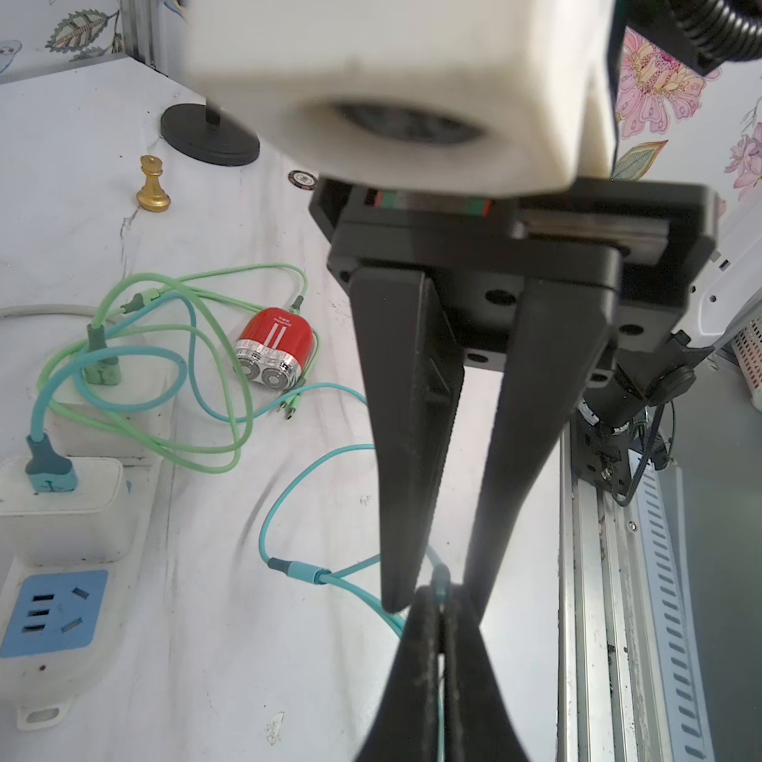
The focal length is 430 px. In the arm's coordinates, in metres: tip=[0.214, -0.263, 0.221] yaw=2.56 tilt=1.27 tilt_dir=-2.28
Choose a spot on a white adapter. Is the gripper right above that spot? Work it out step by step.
White adapter: at (58, 500)
Going straight down, the gripper lands at: (302, 737)
Offset right in the image ≈ -0.131 m
Offset up in the image ≈ 0.063 m
Image right, in the arm's axes = (cos(yaw), sin(yaw)) = (cos(2.56), sin(2.56)) = (-0.836, 0.549)
Image up, in the arm's axes = (-sin(yaw), cos(yaw)) = (-0.549, -0.836)
Move = offset right × image right + offset up × image up = -0.131 × (-0.836, 0.549) + 0.063 × (-0.549, -0.836) = (0.075, -0.125) m
Target = tip + move = (0.214, -0.263) + (0.075, -0.125) = (0.289, -0.388) m
Length of the move = √(0.075² + (-0.125)²) = 0.146 m
Lined up (within 0.02 m)? 0.146 ≥ 0.02, so no
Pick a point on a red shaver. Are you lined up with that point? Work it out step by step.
Red shaver: at (273, 352)
Going straight down, the gripper lands at: (302, 737)
Offset right in the image ≈ -0.078 m
Offset up in the image ≈ 0.223 m
Image right, in the arm's axes = (cos(yaw), sin(yaw)) = (cos(2.56), sin(2.56)) = (-0.836, 0.549)
Image up, in the arm's axes = (-sin(yaw), cos(yaw)) = (-0.549, -0.836)
Move = offset right × image right + offset up × image up = -0.078 × (-0.836, 0.549) + 0.223 × (-0.549, -0.836) = (-0.057, -0.229) m
Target = tip + move = (0.214, -0.263) + (-0.057, -0.229) = (0.157, -0.492) m
Length of the move = √((-0.057)² + (-0.229)²) = 0.236 m
Lined up (within 0.02 m)? 0.236 ≥ 0.02, so no
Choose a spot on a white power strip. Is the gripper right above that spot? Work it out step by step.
White power strip: at (51, 633)
Going straight down, the gripper lands at: (302, 737)
Offset right in the image ≈ -0.127 m
Offset up in the image ≈ 0.029 m
Image right, in the arm's axes = (cos(yaw), sin(yaw)) = (cos(2.56), sin(2.56)) = (-0.836, 0.549)
Image up, in the arm's axes = (-sin(yaw), cos(yaw)) = (-0.549, -0.836)
Move = offset right × image right + offset up × image up = -0.127 × (-0.836, 0.549) + 0.029 × (-0.549, -0.836) = (0.090, -0.094) m
Target = tip + move = (0.214, -0.263) + (0.090, -0.094) = (0.304, -0.357) m
Length of the move = √(0.090² + (-0.094)²) = 0.130 m
Lined up (within 0.02 m)? 0.130 ≥ 0.02, so no
